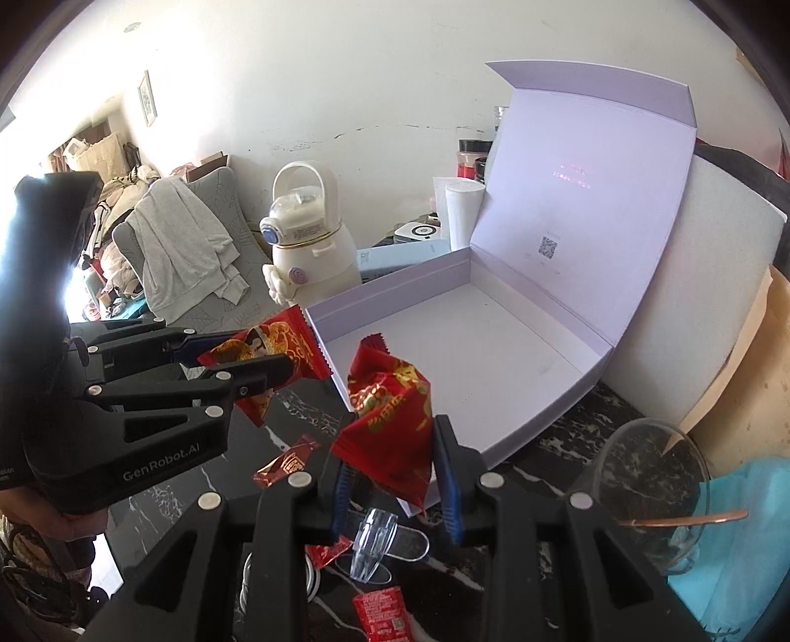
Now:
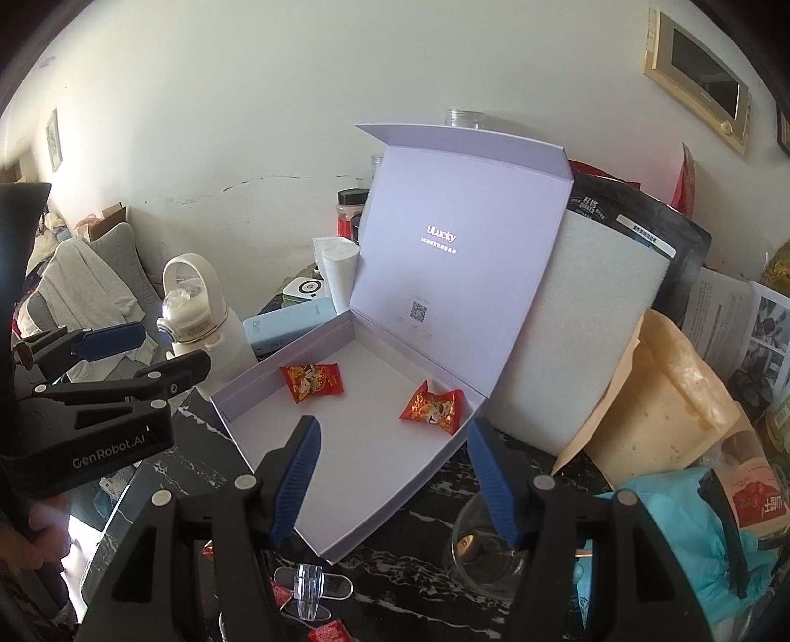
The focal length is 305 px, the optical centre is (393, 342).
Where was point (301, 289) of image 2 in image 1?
[415, 232]
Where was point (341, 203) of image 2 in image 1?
[462, 149]
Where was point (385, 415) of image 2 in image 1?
[499, 358]
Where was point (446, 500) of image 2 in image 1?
[555, 460]
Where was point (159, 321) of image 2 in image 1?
[264, 222]
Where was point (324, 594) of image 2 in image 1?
[390, 551]
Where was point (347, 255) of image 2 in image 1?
[473, 189]
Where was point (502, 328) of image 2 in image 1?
[637, 268]
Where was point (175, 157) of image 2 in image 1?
[283, 105]
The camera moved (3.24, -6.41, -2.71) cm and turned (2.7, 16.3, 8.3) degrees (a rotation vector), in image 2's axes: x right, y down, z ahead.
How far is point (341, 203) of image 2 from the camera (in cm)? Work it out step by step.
In image 1: (462, 149)
Lens distortion: too large to triangulate
Estimated depth ~ 45.8 cm
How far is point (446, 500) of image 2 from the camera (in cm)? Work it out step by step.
In image 1: (555, 460)
Lens distortion: too large to triangulate
Estimated depth ~ 27.5 cm
